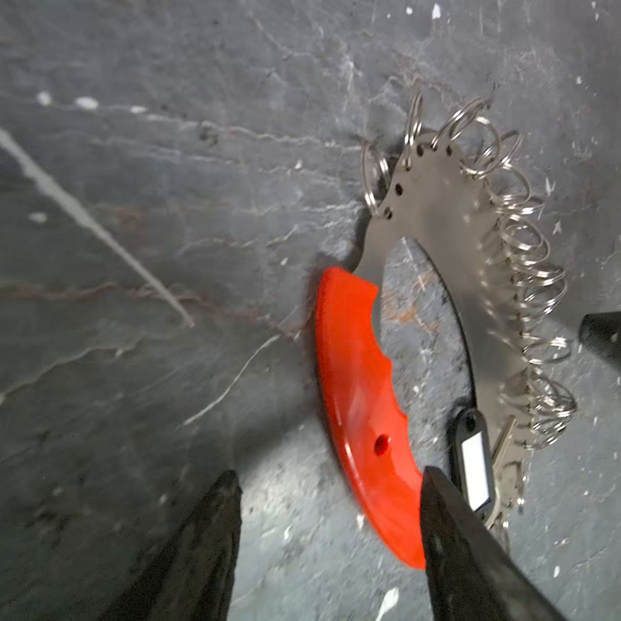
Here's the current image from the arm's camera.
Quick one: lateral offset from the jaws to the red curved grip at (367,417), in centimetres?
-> right: 1.3 centimetres
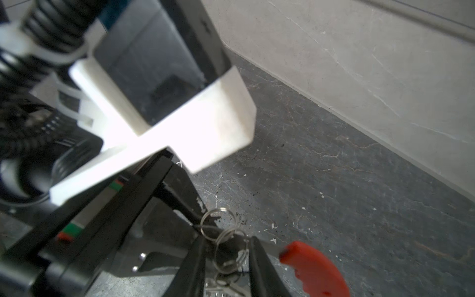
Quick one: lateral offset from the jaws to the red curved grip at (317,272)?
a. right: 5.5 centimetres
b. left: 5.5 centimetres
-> a
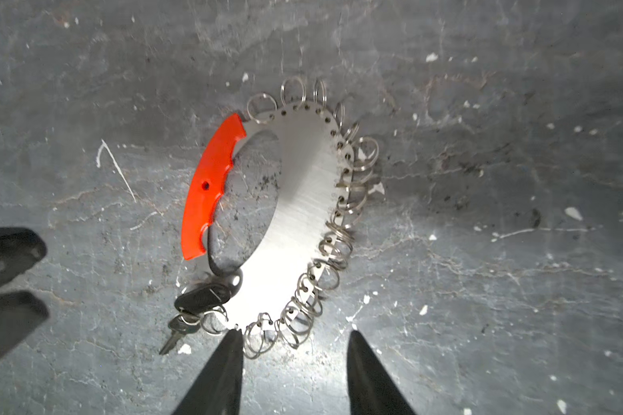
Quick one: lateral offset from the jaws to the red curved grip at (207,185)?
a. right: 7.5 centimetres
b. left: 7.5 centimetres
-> b
